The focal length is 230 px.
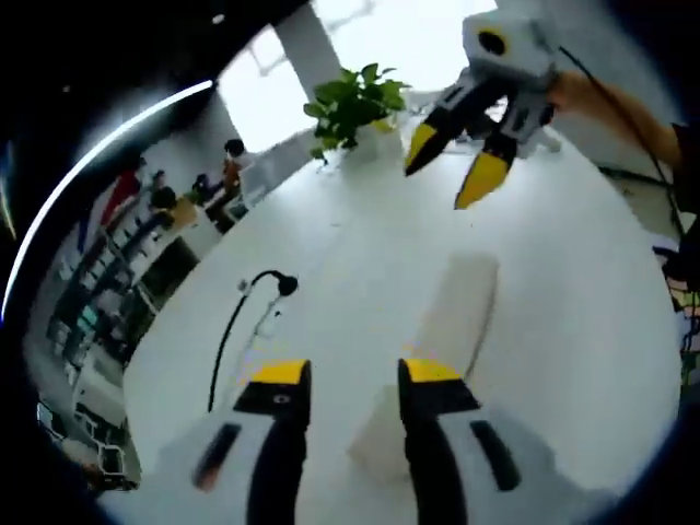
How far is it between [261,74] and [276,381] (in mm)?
3596

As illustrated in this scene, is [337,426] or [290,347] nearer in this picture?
[337,426]

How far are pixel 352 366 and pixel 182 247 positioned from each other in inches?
120.31

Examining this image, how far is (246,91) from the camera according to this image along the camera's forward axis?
246.7cm

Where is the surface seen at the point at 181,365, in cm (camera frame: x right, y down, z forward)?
(-35.1, 21.2, 31.7)

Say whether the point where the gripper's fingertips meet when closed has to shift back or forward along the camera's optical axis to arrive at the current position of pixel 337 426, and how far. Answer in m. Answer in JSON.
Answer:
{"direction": "forward", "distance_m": 0.050}

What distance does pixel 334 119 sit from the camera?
708 millimetres

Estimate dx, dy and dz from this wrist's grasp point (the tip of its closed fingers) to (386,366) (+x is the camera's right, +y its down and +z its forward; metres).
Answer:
(0.031, 0.055, 0.082)

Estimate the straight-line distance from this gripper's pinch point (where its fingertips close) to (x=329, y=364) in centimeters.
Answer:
12.8

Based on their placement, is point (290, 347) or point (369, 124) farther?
point (369, 124)

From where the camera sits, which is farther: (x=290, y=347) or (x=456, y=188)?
(x=456, y=188)

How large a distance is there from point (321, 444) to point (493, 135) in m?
0.30

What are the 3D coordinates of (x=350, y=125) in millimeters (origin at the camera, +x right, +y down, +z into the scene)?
(-23, -467, 700)

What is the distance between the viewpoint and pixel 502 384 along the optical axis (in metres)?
0.14

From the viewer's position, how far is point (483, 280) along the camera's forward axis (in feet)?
0.76

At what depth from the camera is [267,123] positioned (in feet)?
9.19

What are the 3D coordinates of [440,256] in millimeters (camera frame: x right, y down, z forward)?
(110, -4, 289)

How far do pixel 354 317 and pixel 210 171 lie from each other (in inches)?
206.80

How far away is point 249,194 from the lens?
2.01 meters

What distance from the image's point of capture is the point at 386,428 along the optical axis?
15.8 centimetres

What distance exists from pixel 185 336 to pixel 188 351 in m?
0.07

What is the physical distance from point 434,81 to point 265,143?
2.68 meters

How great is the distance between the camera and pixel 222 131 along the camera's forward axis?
127.05 inches

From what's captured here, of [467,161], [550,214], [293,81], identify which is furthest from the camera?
[293,81]

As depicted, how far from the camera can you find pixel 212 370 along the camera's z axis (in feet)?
0.93

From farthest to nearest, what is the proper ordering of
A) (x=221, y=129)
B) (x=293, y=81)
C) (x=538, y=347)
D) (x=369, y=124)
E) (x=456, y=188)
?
1. (x=221, y=129)
2. (x=293, y=81)
3. (x=369, y=124)
4. (x=456, y=188)
5. (x=538, y=347)

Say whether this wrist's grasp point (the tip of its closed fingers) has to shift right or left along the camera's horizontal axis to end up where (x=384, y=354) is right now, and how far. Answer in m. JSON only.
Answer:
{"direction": "right", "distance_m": 0.030}
